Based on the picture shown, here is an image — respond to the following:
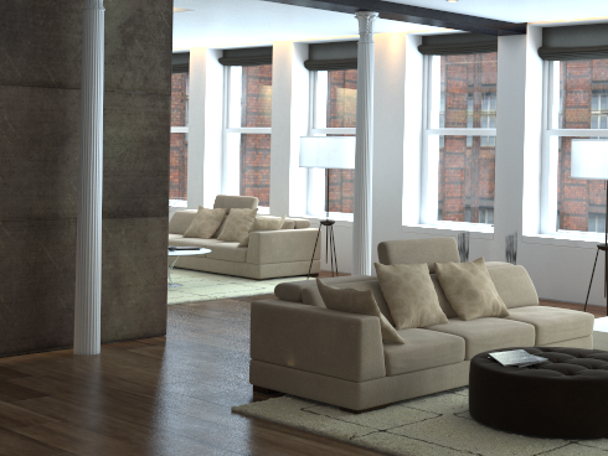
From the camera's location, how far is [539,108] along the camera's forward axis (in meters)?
12.1

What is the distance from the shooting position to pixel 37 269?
8.54 meters

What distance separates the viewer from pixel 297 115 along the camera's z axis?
48.4 ft

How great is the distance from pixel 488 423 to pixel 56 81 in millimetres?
4310

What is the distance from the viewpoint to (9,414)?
263 inches

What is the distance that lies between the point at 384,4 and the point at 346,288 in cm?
387

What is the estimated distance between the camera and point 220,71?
16.2 m

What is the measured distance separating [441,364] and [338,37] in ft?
25.3

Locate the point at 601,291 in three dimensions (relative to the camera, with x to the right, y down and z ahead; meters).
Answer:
(3.08, 0.67, 11.26)

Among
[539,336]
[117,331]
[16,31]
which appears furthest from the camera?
[117,331]

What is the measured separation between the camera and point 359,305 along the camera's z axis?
667 cm

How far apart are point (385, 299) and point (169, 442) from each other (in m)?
2.00

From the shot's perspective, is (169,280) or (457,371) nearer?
(457,371)

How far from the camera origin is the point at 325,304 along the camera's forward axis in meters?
6.93

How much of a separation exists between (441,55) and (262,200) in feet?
12.5

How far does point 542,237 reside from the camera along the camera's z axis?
11774 millimetres

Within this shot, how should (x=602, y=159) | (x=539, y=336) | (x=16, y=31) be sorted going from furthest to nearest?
(x=602, y=159) → (x=16, y=31) → (x=539, y=336)

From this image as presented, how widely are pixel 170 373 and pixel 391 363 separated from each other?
1847 mm

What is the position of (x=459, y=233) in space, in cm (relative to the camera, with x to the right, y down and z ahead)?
(180, 7, 1263)

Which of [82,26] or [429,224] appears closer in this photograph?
[82,26]

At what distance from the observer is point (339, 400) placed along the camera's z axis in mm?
6663

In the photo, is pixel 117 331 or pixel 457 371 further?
pixel 117 331

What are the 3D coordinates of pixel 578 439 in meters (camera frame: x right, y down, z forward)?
(1.51, 1.17, 6.02)
